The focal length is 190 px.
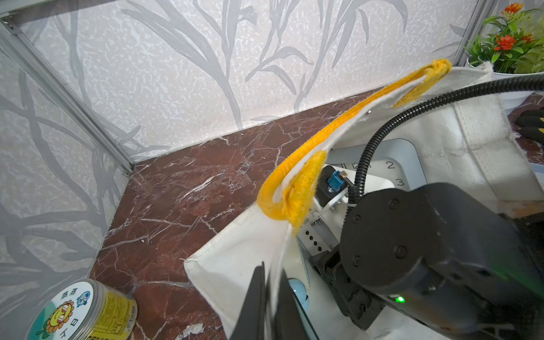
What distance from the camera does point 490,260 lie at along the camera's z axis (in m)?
0.076

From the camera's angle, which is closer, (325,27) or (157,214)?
(157,214)

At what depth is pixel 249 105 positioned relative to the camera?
62.1 centimetres

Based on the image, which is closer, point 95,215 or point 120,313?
point 120,313

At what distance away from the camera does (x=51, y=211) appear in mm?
397

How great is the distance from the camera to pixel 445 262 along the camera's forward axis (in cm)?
7.9

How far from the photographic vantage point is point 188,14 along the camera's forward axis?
452mm

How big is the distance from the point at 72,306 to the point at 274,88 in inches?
23.83

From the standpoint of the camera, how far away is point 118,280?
354mm

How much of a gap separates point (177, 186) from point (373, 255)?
1.616 ft

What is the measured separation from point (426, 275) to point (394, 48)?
748mm

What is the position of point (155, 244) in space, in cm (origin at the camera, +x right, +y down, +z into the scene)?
(-23.7, 14.5, 39.2)

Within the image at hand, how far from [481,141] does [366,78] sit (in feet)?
1.797

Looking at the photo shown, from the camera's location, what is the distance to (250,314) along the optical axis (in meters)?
0.067

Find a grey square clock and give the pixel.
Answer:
(391, 164)

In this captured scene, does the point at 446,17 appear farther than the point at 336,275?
Yes

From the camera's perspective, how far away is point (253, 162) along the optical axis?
505 mm

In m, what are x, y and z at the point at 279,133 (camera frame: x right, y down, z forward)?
(0.025, -0.101, 0.575)
